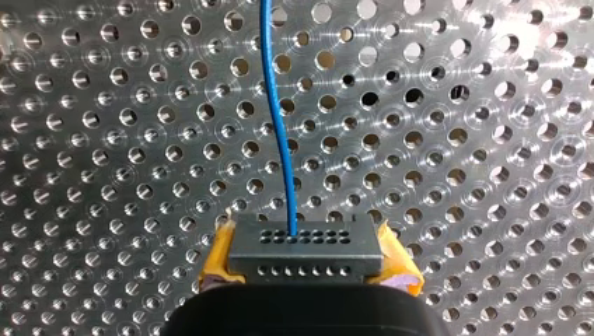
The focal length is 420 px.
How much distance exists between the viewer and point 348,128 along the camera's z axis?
0.205m

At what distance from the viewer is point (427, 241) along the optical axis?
8.65 inches

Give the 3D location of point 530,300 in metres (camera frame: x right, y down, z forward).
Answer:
(0.123, 0.064, 0.225)

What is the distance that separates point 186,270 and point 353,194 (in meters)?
0.106

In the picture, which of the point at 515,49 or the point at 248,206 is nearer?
the point at 515,49

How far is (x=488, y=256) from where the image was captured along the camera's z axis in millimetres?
219

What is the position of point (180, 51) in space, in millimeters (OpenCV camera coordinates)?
(-57, -62, 203)

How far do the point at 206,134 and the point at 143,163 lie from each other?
3.9 cm

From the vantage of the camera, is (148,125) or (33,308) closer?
(148,125)

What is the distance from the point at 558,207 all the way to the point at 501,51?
8.3 centimetres

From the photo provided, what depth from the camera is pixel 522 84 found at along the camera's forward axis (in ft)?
0.622

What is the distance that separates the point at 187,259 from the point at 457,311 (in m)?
0.154

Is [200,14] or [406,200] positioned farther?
[406,200]

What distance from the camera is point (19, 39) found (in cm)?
20.5

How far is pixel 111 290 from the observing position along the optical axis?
250 millimetres

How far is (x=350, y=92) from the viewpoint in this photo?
0.651 feet

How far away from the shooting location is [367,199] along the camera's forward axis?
0.706 ft

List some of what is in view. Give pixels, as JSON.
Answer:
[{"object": "connector", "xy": [305, 246]}]
